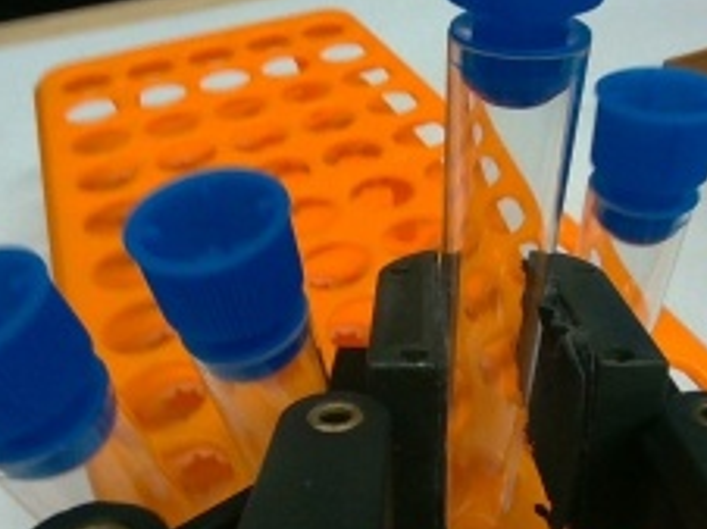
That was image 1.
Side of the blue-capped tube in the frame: right.
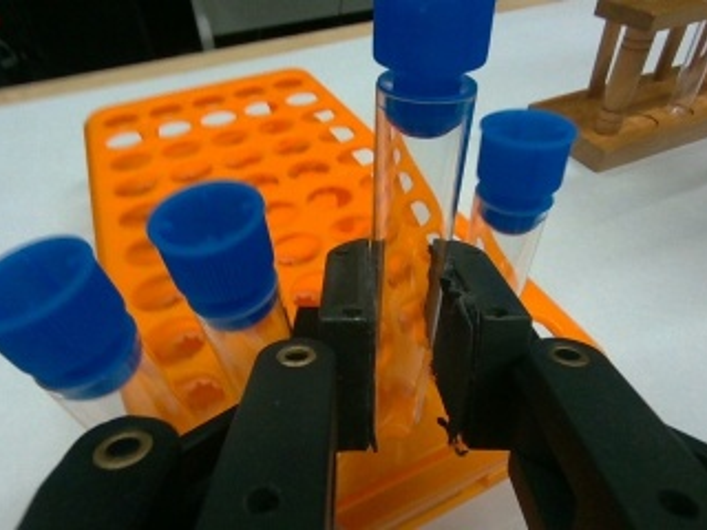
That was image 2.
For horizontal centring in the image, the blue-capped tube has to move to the left.
